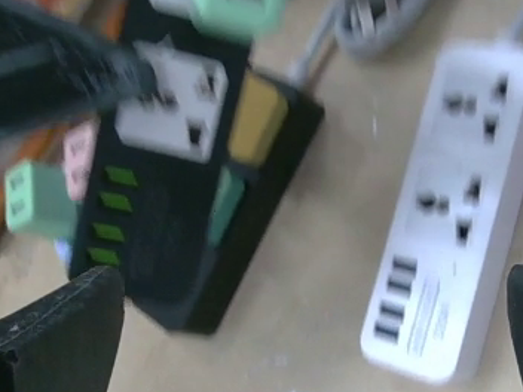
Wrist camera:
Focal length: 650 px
Would the white power strip @ <437, 282> go between two walls 3cm apart? Write 1 for yes and 0 for no.
0

Range to the white power strip @ <437, 282>?
29cm.

